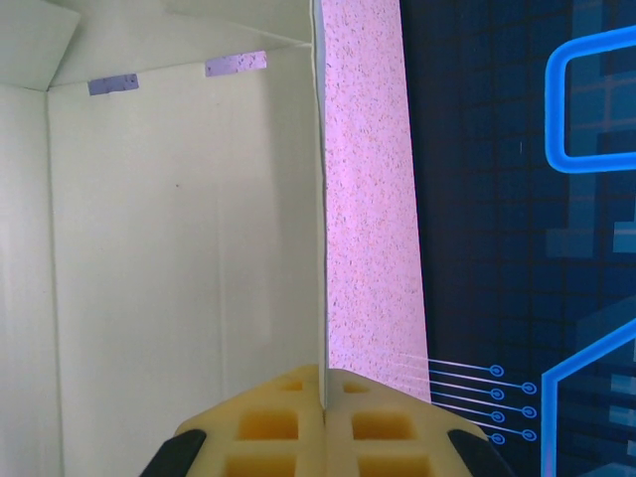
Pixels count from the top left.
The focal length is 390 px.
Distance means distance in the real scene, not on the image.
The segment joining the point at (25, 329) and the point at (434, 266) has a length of 0.472 m.
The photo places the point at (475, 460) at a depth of 0.055 m.
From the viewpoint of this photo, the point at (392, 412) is 0.071 m away.
